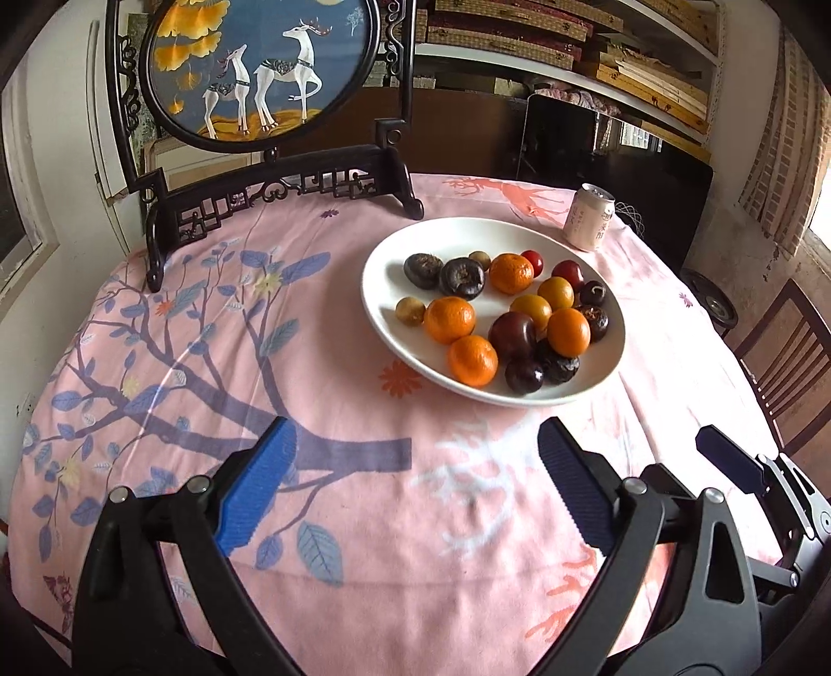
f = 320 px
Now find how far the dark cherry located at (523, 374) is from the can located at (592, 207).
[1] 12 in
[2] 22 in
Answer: 1
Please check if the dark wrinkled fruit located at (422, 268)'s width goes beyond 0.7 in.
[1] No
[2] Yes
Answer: 2
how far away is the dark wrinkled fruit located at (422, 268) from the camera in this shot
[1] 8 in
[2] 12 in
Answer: 2
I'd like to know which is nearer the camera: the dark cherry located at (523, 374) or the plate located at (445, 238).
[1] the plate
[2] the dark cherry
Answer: 2
